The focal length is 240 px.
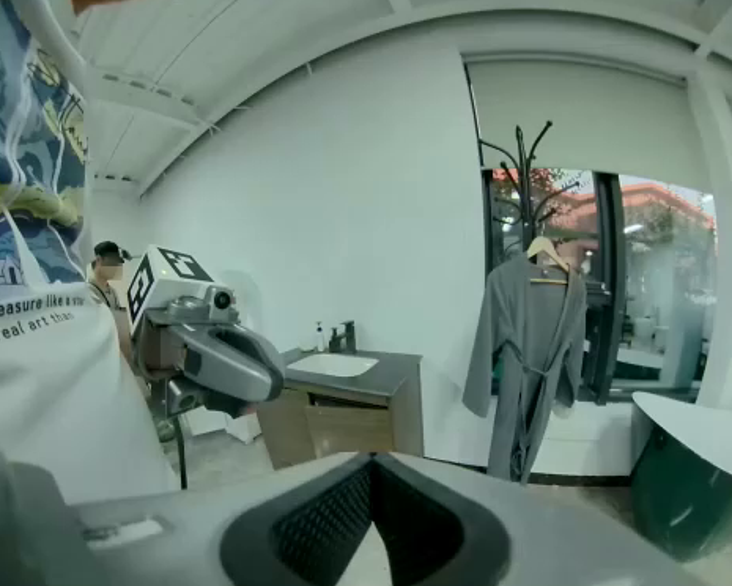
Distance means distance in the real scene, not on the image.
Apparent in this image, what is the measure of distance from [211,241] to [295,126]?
1.109m

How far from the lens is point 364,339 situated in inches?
50.72

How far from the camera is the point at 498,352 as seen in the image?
730 millimetres

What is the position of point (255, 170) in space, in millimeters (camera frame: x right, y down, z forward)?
(-800, -910, 1612)

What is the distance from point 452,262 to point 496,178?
22.52 inches

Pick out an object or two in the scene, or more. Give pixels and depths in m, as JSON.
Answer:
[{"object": "robe", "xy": [529, 347], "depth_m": 0.732}]

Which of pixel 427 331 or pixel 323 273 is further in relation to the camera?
pixel 323 273

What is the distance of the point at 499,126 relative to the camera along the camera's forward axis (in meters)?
1.094

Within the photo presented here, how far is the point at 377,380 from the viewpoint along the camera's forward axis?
2.857 ft

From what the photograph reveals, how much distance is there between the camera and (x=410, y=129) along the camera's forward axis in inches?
46.51

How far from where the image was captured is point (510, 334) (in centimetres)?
69.8

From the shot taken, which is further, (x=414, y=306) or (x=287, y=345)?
(x=287, y=345)

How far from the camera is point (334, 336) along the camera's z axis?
1.281 metres

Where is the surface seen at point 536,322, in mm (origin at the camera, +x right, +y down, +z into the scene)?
(606, 87, 731)

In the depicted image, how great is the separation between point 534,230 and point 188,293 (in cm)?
98.9

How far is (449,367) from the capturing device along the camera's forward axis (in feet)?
3.648

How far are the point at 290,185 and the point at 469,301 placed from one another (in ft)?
4.250

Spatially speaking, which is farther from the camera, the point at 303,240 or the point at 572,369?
the point at 303,240
